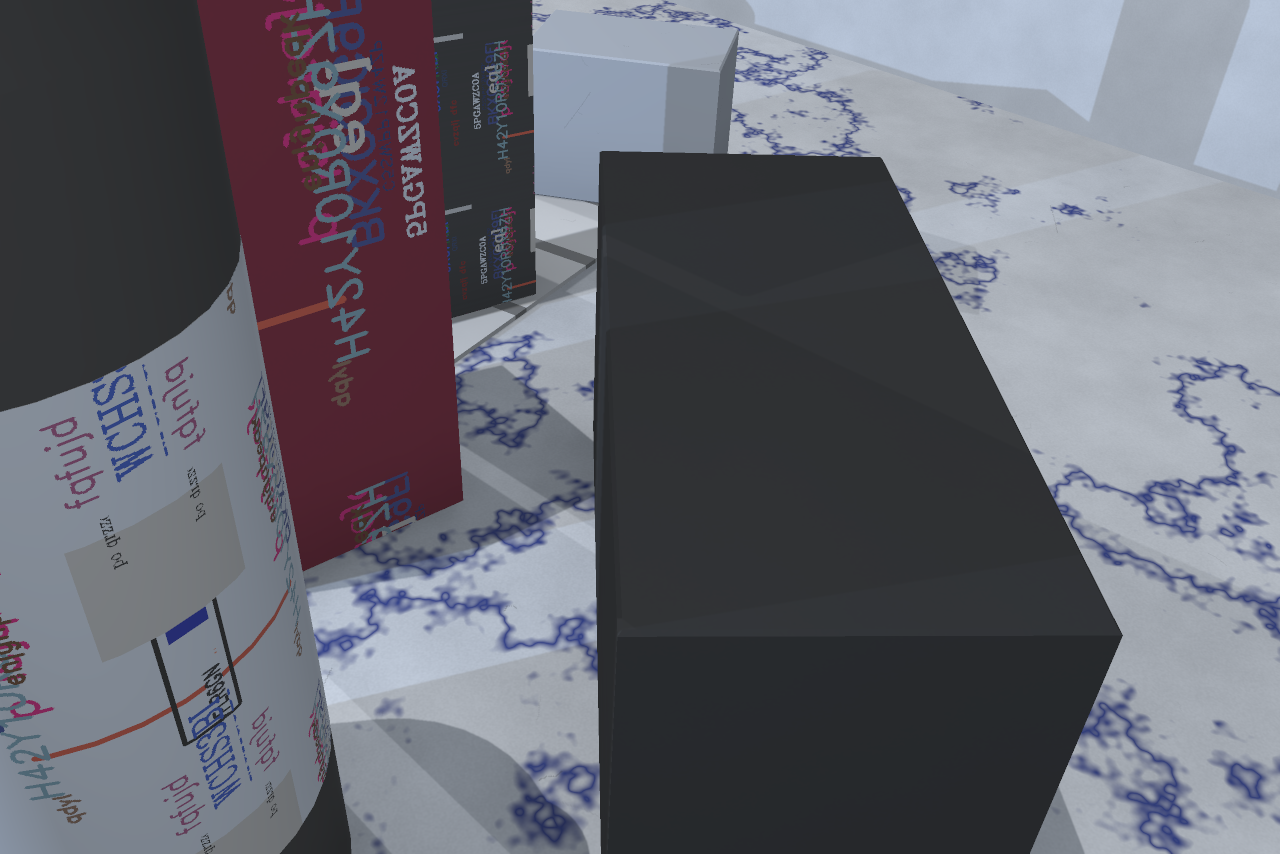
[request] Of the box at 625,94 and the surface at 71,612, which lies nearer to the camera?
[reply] The surface at 71,612.
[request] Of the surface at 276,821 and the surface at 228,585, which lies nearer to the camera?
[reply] The surface at 228,585.
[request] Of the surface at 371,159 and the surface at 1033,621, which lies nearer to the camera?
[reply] The surface at 1033,621.
